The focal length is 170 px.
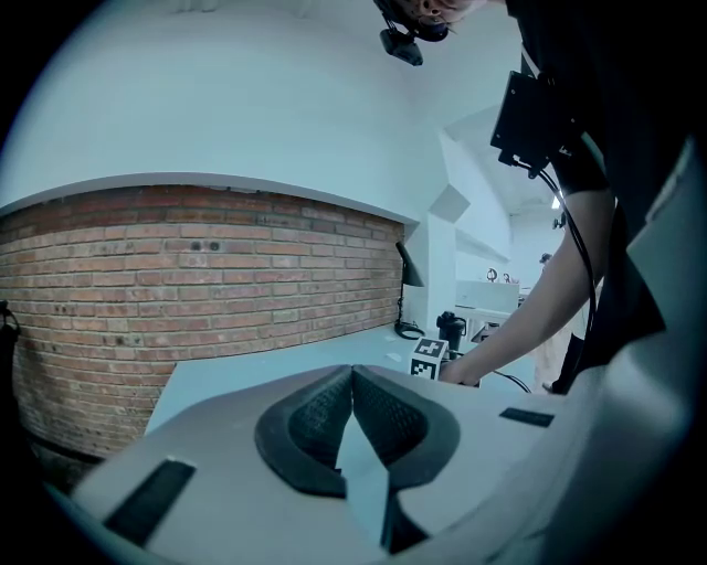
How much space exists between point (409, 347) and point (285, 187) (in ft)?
2.788

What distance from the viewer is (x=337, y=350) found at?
0.690 metres

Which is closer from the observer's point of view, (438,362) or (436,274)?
(438,362)

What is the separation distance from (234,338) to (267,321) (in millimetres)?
152

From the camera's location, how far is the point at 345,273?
85.4cm

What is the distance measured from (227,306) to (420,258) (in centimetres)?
105.8

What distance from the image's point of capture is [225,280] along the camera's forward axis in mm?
551

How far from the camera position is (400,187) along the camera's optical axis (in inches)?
34.56

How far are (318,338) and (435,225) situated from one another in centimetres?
99.5

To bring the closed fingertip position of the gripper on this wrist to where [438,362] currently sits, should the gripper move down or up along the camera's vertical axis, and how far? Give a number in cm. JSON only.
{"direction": "down", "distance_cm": 9.7}

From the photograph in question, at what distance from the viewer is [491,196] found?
2329 mm

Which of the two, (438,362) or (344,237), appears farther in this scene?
(344,237)

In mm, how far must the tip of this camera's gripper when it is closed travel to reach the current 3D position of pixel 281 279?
648

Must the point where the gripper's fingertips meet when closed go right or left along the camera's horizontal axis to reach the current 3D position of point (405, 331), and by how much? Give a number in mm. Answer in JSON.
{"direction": "right", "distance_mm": 292}

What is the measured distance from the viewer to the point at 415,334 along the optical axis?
860 millimetres

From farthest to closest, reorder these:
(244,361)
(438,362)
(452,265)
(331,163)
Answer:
(452,265) > (331,163) > (244,361) > (438,362)

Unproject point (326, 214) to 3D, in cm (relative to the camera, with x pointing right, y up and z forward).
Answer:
(-13.1, 32.3, 77.6)

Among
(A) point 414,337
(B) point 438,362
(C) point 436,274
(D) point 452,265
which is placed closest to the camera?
(B) point 438,362

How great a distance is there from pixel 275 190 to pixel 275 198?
0.071 m

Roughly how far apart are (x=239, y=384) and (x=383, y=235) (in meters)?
1.001

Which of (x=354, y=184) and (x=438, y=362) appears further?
(x=354, y=184)

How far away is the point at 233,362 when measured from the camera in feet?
1.699

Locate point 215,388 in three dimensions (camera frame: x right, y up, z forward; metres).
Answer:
(-0.409, -0.323, 0.361)

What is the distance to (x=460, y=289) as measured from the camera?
1448 mm

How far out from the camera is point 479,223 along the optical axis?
1771mm

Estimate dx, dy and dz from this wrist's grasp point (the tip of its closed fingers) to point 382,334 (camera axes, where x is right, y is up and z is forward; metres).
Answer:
(0.150, -0.240, 0.758)

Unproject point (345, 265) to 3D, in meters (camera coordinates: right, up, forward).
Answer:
(-0.042, 0.079, 0.852)
